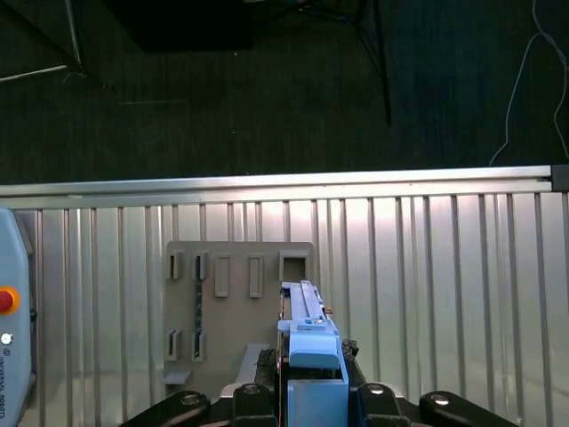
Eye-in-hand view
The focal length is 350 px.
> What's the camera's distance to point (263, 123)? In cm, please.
131.2cm
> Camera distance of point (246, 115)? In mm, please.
1313mm
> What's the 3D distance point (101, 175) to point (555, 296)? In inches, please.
53.9in
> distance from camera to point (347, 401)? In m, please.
0.120m
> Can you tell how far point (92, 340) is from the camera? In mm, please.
496mm
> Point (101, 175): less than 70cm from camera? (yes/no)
no
